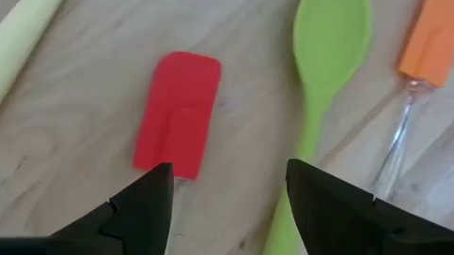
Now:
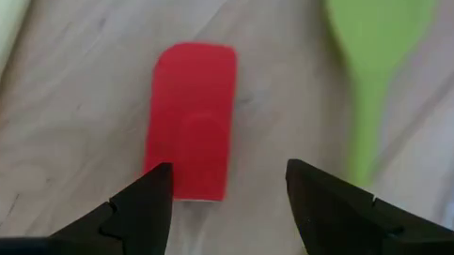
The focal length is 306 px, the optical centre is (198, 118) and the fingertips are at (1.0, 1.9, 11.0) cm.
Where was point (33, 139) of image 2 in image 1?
[45, 111]
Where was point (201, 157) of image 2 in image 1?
[184, 141]
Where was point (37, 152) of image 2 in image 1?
[47, 122]
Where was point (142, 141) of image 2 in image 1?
[136, 124]
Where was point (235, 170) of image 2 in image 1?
[208, 157]
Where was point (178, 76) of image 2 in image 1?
[173, 76]
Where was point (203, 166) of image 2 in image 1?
[185, 148]
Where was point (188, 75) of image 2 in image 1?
[181, 77]
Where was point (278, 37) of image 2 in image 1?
[254, 58]
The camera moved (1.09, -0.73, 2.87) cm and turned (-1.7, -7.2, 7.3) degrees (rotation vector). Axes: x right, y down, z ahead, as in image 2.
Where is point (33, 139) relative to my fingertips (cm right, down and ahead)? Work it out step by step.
Match in image 1: (45, 111)
Lens distortion: small
Corrected for the turn = (45, 111) rotated by (1.7, 7.2, -7.3) degrees = (90, 119)
Parallax in x = 90 - 33 = 57 px
Pixels from centre = 90 - 198 = -108 px
Depth = (focal length × move right - pixels from centre × move ahead) / parallax = (306 × 1.09 - (-108) × 2.87) / 57 = (333.54 - (-309.96)) / 57 = 643.5 / 57 = 11.3 cm
Right of the camera = (x - centre x) × depth / focal length = (33 - 198) × 11.3 / 306 = -6.1 cm
Down from the camera = (y - centre y) × depth / focal length = (139 - 118) × 11.3 / 306 = 0.8 cm
Offset = (right, down, depth) - fingertips = (-6.1, 0.8, 11.3) - (1.0, 1.9, 11.0) = (-7.1, -1.1, 0.3) cm
Between the fingers? no
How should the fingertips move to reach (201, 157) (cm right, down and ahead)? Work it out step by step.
Match in image 1: (184, 141)
Lens distortion: small
Corrected for the turn = (184, 141) rotated by (1.7, 7.2, -7.3) degrees = (225, 131)
Parallax in y = 131 - 157 = -26 px
Pixels from centre = 131 - 118 = 13 px
Depth = (focal length × move down - pixels from centre × move ahead) / parallax = (306 × (-0.73) - 13 × 2.87) / (-26) = (-223.38 - 37.31) / (-26) = -260.69 / (-26) = 10.0 cm
Right of the camera = (x - centre x) × depth / focal length = (201 - 198) × 10.0 / 306 = 0.1 cm
Down from the camera = (y - centre y) × depth / focal length = (157 - 118) × 10.0 / 306 = 1.3 cm
Offset = (right, down, depth) - fingertips = (0.1, 1.3, 10.0) - (1.0, 1.9, 11.0) = (-0.9, -0.6, -1.0) cm
Between the fingers? yes
